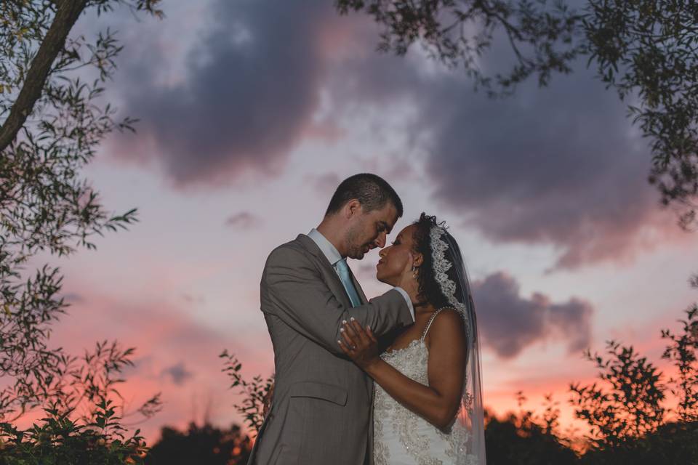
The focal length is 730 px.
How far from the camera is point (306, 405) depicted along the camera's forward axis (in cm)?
399

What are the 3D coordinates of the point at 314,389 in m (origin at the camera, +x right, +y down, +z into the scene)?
(-0.19, 0.86, 4.01)

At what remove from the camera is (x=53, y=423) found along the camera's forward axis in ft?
17.8

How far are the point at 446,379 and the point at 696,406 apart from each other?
4711mm

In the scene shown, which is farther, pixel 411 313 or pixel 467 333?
pixel 467 333

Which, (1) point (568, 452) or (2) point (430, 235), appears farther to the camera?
(1) point (568, 452)

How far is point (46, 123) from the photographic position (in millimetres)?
8328

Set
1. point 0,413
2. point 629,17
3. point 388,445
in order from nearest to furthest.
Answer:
point 388,445 → point 0,413 → point 629,17

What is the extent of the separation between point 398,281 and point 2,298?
4.76 m

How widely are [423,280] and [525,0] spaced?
8590 mm

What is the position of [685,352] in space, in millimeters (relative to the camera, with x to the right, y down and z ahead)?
(3677, 1316, 7965)

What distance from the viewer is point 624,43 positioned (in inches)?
358

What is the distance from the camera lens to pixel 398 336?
5277 mm

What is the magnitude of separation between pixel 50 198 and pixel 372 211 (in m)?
4.93

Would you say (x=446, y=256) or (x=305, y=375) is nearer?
(x=305, y=375)

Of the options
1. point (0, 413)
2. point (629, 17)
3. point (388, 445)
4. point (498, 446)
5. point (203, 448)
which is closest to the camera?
point (388, 445)

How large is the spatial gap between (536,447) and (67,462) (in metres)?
6.75

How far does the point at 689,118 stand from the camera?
8.84 metres

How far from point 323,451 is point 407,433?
3.41ft

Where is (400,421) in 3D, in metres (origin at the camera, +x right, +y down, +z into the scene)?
(0.34, 1.27, 4.90)

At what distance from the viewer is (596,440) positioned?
8469 millimetres

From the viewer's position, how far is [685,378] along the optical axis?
8055 millimetres

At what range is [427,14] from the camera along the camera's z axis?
13.1m
